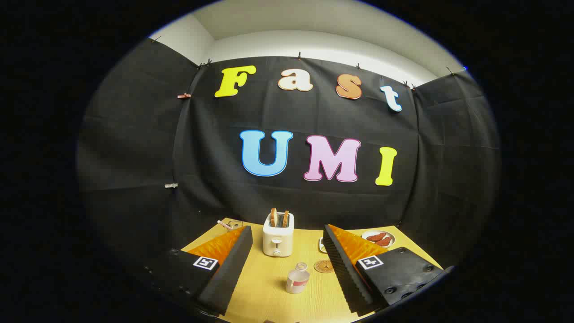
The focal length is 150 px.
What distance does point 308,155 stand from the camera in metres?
0.856

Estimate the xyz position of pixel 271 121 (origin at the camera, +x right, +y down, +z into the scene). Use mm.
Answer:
(-114, -319, 846)

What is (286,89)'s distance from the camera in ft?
2.765

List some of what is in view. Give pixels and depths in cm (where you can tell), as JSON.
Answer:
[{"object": "small clear bottle", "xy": [297, 278]}, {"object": "wooden table", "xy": [269, 286]}, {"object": "round brown coaster", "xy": [324, 267], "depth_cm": 42.3}, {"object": "white toaster", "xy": [277, 236], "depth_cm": 47.8}]

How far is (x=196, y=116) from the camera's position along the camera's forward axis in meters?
0.803

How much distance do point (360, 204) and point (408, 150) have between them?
63.6cm

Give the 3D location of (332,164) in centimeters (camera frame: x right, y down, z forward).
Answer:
(25.4, -1.7, 86.0)

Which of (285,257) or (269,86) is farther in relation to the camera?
(269,86)

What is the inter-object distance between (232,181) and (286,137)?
444mm

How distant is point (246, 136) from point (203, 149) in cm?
30.1

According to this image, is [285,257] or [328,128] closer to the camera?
[285,257]

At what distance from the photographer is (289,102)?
0.846 metres

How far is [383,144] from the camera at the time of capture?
871 millimetres

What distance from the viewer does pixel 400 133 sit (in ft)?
2.864

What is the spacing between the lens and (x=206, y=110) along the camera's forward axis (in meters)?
0.820

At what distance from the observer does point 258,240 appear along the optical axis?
641 mm

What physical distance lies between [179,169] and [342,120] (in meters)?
1.152
